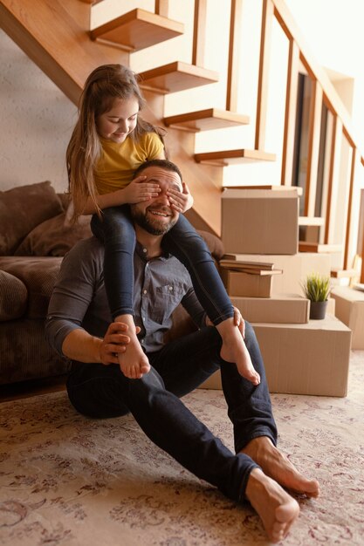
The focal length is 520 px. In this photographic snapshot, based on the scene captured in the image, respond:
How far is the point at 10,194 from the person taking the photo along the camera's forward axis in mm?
2715

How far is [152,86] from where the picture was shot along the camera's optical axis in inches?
101

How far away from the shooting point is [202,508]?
1.19m

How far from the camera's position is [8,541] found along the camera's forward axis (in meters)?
1.04

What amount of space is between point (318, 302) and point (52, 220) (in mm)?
1352

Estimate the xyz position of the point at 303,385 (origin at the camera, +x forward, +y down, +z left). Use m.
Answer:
(2.03, 0.44, -0.47)

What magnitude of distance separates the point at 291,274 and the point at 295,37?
143cm

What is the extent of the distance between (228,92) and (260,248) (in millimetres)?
938

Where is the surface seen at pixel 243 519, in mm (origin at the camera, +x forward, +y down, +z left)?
(1151, 544, -137)

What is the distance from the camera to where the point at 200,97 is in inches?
149

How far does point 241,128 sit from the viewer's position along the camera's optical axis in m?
4.14

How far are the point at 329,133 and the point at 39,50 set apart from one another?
3328 mm

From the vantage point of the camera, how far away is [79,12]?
2.32m

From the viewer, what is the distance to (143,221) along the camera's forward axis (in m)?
1.59

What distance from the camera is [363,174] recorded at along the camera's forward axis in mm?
4695

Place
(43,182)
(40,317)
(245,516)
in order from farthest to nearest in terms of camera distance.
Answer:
(43,182)
(40,317)
(245,516)

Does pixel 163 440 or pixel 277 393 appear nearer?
pixel 163 440

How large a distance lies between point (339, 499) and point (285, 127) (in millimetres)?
2205

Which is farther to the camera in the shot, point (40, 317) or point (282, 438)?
point (40, 317)

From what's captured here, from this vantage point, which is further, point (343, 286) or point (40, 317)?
point (343, 286)

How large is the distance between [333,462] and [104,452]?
25.1 inches

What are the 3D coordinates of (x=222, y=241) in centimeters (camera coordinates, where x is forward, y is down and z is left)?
(230, -14, -18)

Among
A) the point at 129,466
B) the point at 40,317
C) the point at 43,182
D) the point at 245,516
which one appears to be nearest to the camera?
the point at 245,516
